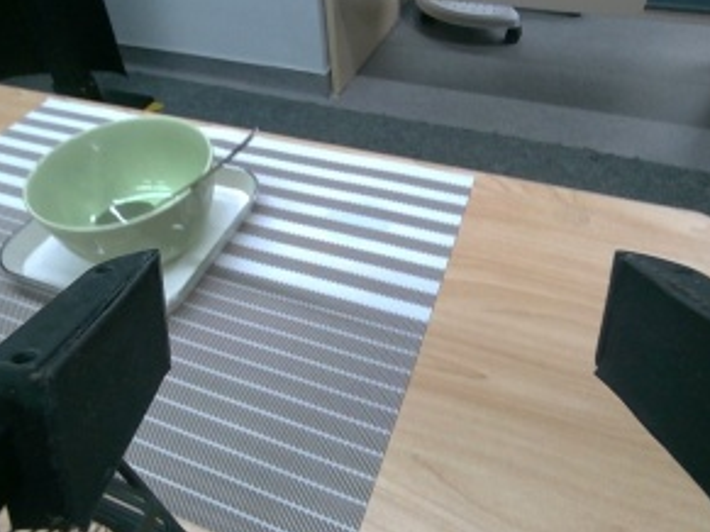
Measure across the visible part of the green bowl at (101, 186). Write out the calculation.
Actual size ≈ 12.1 cm
Edge pixels: (25, 190), (213, 190)
Size in the image = 213 - 25 = 188 px
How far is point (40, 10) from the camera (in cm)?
137.6
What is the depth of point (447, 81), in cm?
167.2
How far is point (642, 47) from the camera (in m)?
1.73
